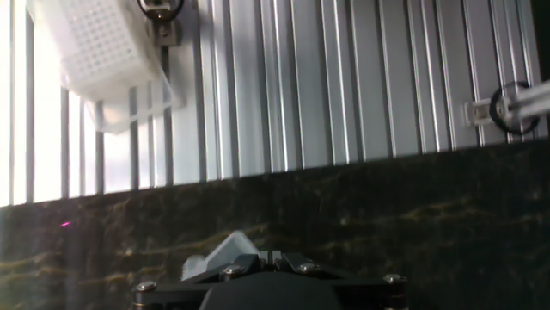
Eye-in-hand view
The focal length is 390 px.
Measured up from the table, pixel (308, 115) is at zero centimetres.
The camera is forty-seven centimetres above the table.
